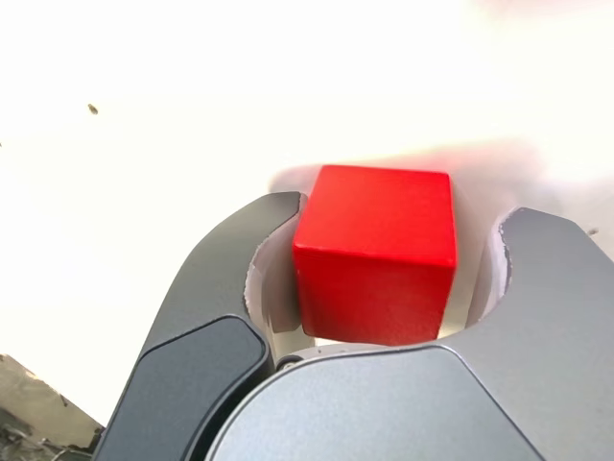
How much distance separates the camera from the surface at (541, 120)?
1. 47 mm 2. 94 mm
2. 94 mm
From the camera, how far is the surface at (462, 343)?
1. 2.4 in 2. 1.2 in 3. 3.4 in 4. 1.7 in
1. 2.4 in
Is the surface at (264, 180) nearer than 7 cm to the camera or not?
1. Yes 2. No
2. No
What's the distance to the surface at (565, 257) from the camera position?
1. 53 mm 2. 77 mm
2. 77 mm
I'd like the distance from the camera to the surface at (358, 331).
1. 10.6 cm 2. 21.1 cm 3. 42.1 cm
1. 10.6 cm
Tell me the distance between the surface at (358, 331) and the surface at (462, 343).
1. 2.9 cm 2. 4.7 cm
2. 4.7 cm
